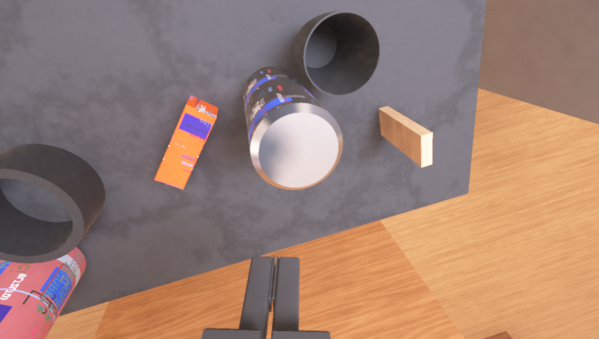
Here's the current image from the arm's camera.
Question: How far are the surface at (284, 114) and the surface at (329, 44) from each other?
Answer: 0.142 metres

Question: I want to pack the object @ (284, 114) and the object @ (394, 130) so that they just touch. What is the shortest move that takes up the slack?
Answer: 0.085 metres

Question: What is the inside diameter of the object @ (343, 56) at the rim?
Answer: 0.052 metres

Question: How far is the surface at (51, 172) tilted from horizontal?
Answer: 90 degrees

